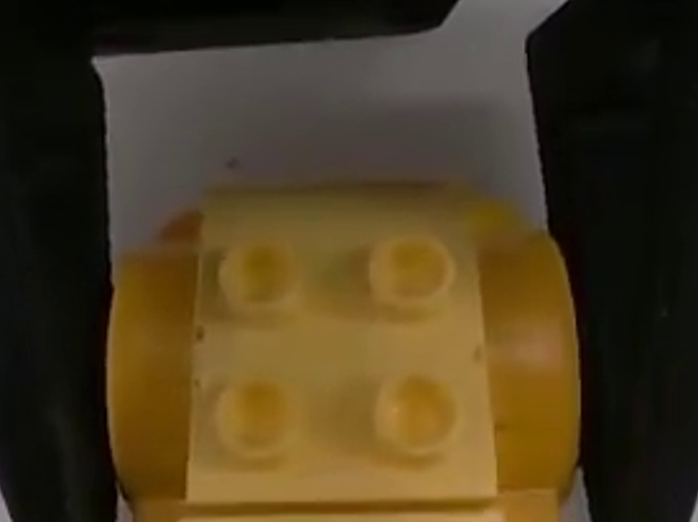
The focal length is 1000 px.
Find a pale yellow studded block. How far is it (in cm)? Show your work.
Pixel: (340, 380)
Edge pixels: (194, 345), (482, 345)
Size in the image = 482 − 194 = 288 px
True size ≈ 3.1 cm
Distance from the camera = focal length × true size / size in the image = 1000 × 3.1 / 288 = 10.8 cm
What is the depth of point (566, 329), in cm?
11.3
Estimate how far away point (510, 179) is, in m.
0.16
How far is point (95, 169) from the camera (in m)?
0.12
